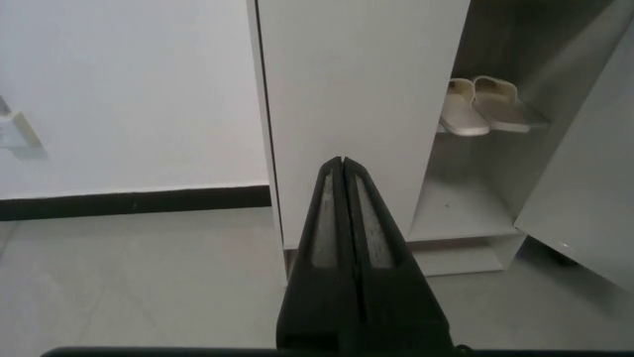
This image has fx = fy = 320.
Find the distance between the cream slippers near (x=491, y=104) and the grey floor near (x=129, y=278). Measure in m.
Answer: around 0.734 m
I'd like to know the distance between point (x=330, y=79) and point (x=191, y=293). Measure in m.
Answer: around 0.487 m
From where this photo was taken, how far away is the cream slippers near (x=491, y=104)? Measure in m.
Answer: around 0.511 m
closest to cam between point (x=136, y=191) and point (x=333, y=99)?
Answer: point (x=333, y=99)
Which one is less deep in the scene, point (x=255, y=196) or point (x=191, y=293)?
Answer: point (x=191, y=293)
